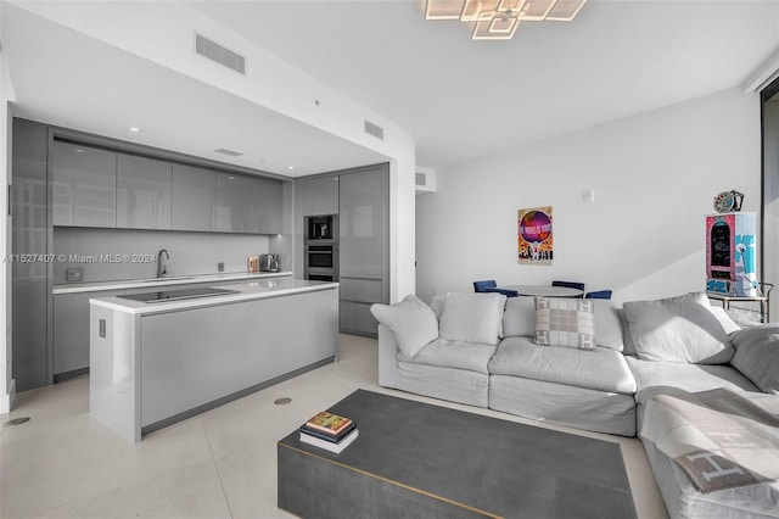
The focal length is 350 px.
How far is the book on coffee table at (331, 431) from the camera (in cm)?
166.6
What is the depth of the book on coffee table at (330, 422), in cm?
170.4
